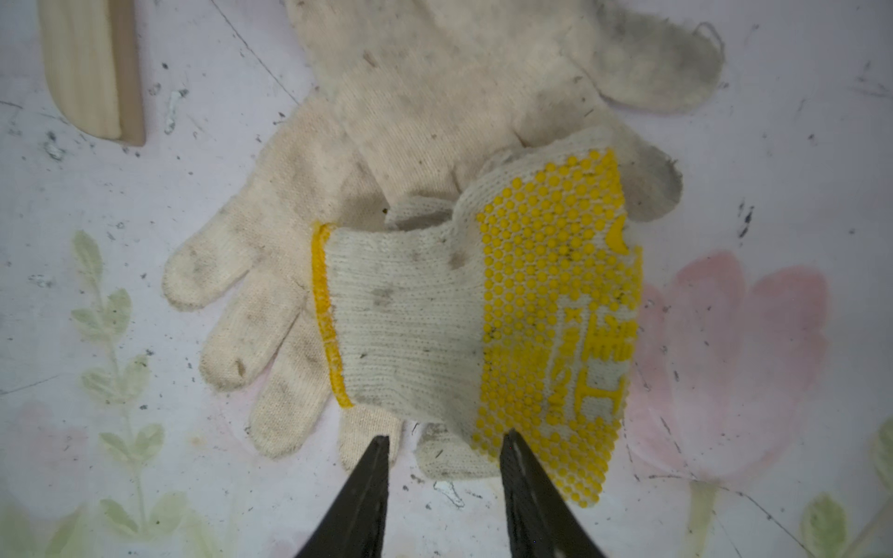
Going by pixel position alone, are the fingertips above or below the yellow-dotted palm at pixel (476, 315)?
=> Below.
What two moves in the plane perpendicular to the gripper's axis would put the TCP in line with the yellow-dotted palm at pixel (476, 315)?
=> Right by 1.1 cm, up by 2.6 cm.
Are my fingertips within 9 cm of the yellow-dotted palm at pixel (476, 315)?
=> Yes.
